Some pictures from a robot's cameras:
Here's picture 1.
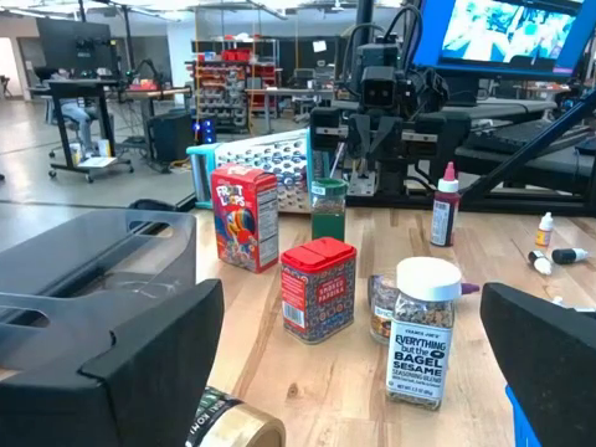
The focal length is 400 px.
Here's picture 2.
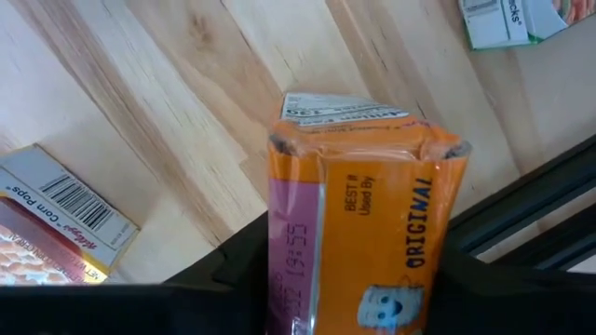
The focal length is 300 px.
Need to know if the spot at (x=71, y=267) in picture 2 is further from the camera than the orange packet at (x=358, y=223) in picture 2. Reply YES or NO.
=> YES.
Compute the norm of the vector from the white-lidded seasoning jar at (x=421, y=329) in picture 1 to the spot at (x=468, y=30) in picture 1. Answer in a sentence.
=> The real-world distance between the white-lidded seasoning jar at (x=421, y=329) in picture 1 and the spot at (x=468, y=30) in picture 1 is approximately 97.1 centimetres.
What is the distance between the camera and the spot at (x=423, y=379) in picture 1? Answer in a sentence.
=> The spot at (x=423, y=379) in picture 1 lies at roughly 31.7 centimetres from the camera.
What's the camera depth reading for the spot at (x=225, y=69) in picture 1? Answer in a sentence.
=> The camera's distance to the spot at (x=225, y=69) in picture 1 comes out to 393.4 centimetres.
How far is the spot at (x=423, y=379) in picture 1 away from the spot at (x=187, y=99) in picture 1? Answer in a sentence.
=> Between the spot at (x=423, y=379) in picture 1 and the spot at (x=187, y=99) in picture 1, the distance is 412.1 centimetres.
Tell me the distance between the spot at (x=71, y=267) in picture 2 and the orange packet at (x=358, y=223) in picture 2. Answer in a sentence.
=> From the spot at (x=71, y=267) in picture 2 to the orange packet at (x=358, y=223) in picture 2 it is 14.3 centimetres.
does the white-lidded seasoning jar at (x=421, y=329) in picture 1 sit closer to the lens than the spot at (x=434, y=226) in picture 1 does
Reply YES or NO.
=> YES.
